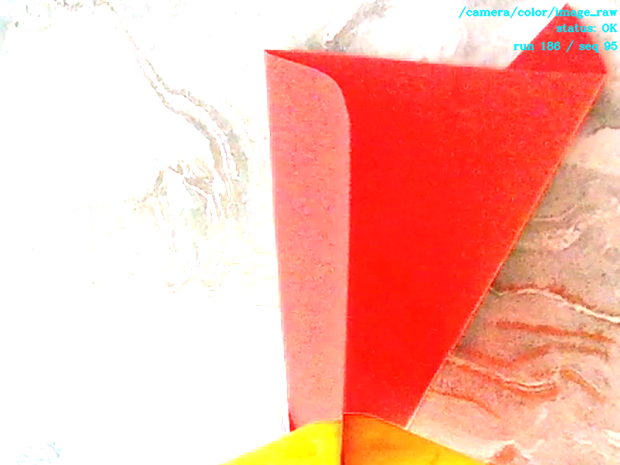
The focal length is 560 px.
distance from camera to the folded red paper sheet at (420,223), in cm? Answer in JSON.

{"value_cm": 9.3}

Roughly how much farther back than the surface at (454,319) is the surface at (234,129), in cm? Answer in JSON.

{"value_cm": 6.4}

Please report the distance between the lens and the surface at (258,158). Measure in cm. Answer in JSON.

{"value_cm": 16.3}

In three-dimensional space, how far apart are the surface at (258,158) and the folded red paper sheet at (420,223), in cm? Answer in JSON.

{"value_cm": 8.0}

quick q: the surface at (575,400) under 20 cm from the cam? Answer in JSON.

{"value": true}

